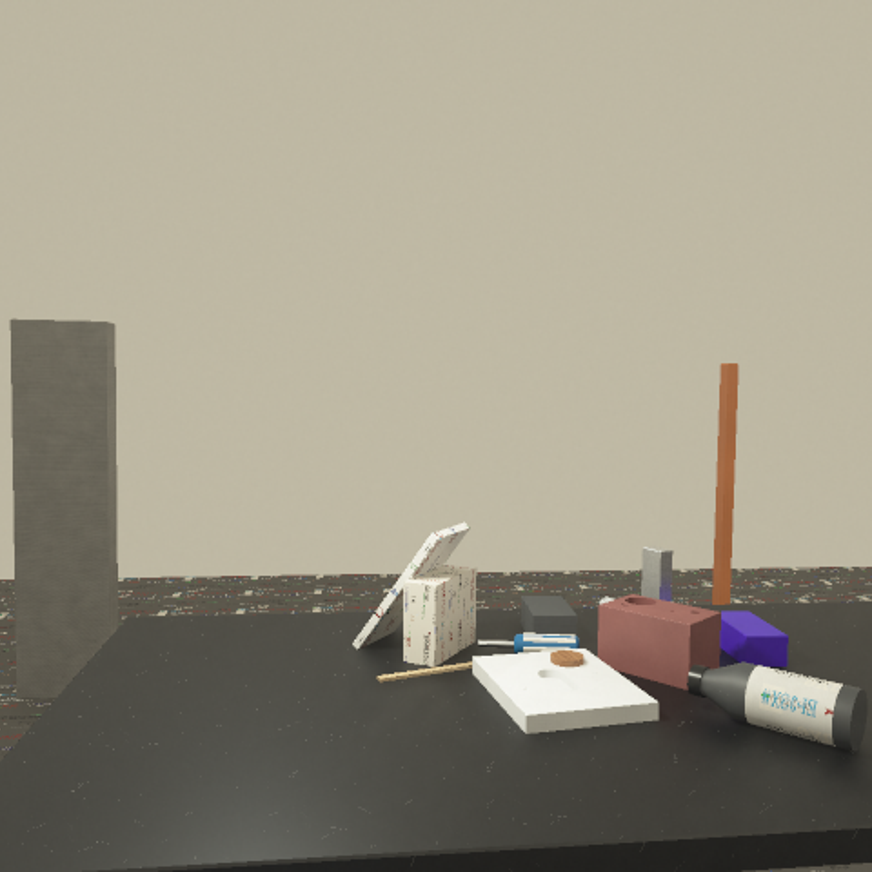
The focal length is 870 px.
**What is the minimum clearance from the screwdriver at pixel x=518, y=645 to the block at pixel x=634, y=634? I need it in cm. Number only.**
2.4

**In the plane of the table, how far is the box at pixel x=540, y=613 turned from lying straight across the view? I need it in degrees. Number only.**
87

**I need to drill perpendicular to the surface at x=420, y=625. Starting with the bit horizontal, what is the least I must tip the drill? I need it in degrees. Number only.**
0

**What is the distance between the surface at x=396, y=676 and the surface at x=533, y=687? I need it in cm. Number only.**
15.7

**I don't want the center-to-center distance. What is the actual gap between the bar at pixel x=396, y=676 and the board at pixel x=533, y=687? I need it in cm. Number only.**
1.3

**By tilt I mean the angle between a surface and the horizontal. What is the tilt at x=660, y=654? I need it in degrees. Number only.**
90

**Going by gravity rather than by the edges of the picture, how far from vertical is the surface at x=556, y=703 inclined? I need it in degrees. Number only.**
88

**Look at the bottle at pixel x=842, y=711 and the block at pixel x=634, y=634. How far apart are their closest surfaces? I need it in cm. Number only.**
3.3

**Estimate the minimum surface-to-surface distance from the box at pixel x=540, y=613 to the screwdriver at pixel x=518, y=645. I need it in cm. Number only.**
2.2

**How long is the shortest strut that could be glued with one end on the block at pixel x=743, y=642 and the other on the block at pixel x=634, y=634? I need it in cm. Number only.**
4.3

